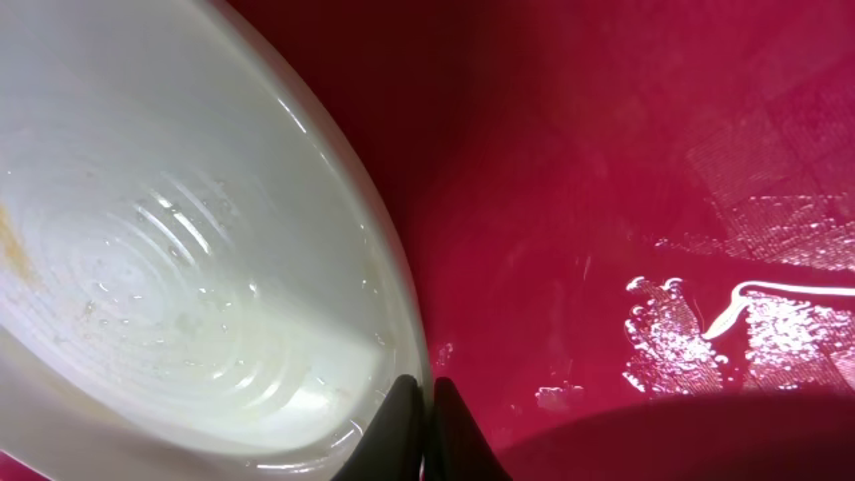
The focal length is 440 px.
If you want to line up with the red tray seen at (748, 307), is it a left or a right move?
Right
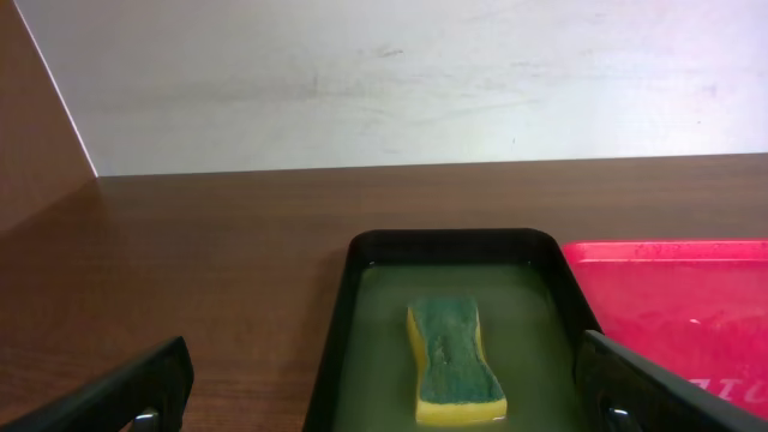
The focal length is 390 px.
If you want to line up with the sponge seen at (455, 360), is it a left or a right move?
Right
